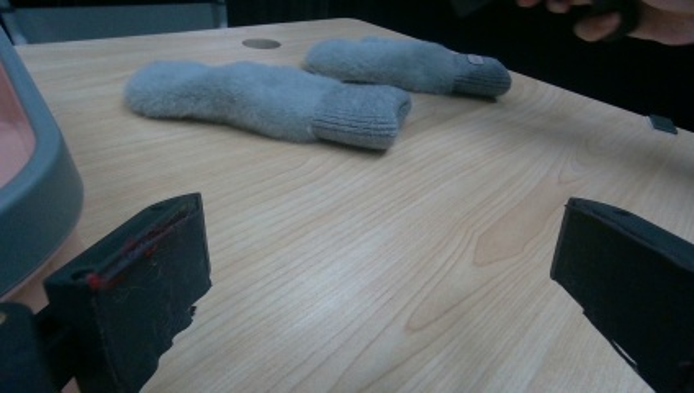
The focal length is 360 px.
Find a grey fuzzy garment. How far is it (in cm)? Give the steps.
Pixel: (292, 105)
Edges: (131, 77), (401, 123)
Apparent size = √((401 − 131)² + (123 − 77)²) = 274 px
Real size ≈ 21.5 cm
Depth = focal length × real size / apparent size = 360 × 21.5 / 274 = 28.2 cm
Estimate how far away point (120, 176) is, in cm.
21.6
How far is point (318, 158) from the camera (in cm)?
25.8
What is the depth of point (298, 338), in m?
0.14
